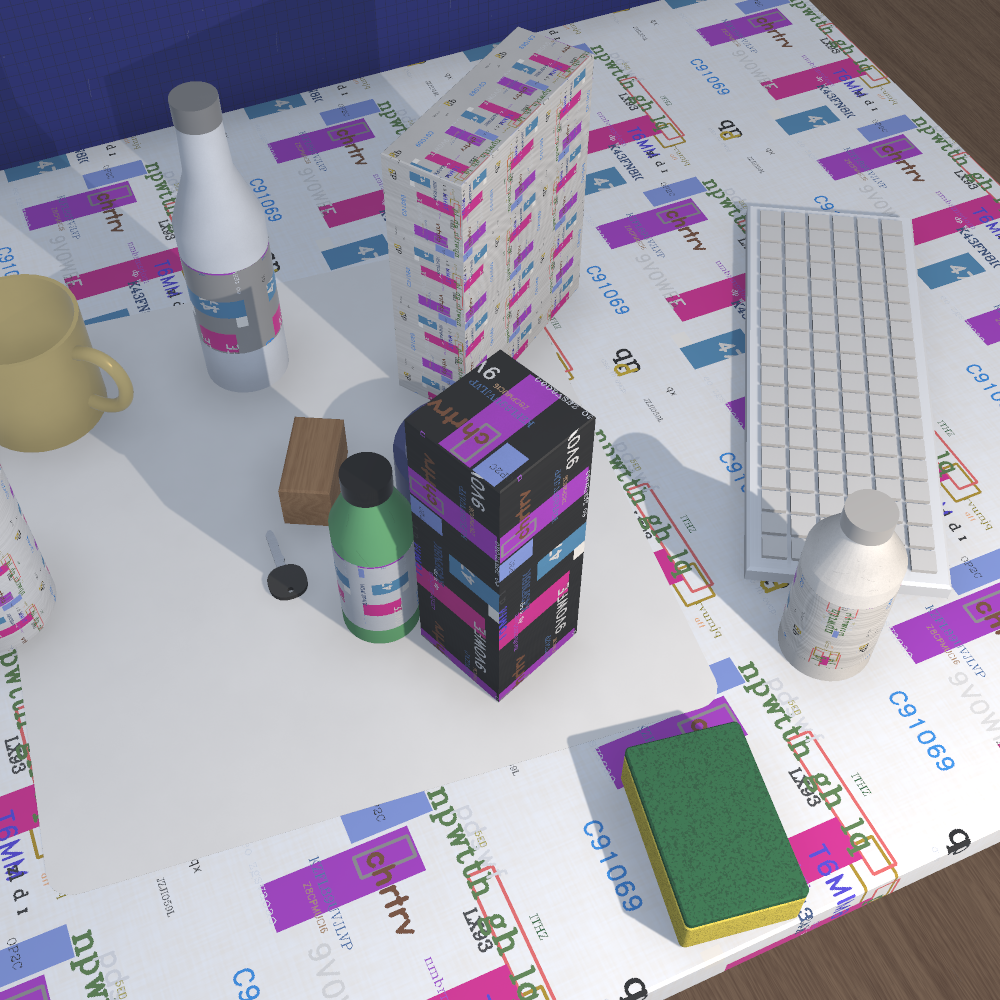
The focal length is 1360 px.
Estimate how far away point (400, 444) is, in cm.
88.9
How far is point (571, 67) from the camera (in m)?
0.876
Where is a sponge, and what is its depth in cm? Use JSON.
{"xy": [712, 834], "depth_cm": 73.7}
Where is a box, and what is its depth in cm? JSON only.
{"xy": [499, 519], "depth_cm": 68.0}
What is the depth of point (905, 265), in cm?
104.2
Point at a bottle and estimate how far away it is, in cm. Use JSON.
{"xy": [374, 551], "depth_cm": 77.5}
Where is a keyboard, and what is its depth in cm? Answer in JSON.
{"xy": [836, 388], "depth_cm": 96.3}
